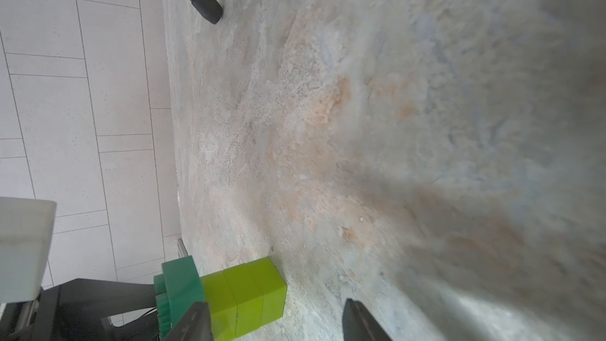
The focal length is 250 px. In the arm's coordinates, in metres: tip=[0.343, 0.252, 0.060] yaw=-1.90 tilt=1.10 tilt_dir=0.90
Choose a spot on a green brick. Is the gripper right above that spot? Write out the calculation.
Green brick: at (246, 292)
Going straight down, the gripper lands at: (362, 277)
Gap right in the picture ≈ -0.076 m
Gap up in the picture ≈ -0.043 m
Picture right, in the arm's axes = (cos(yaw), sin(yaw)) = (cos(-1.90), sin(-1.90)) = (-0.323, -0.946)
Picture up, in the arm's axes = (-sin(yaw), cos(yaw)) = (0.946, -0.323)
Move = gap right × picture right + gap up × picture up = -0.076 × (-0.323, -0.946) + (-0.043) × (0.946, -0.323) = (-0.016, 0.086) m
New position = tip + move = (0.343, 0.252) + (-0.016, 0.086) = (0.327, 0.338) m
Distance to move = √((-0.016)² + 0.086²) = 0.087 m
Lined up (within 0.02 m)? 0.087 ≥ 0.02, so no
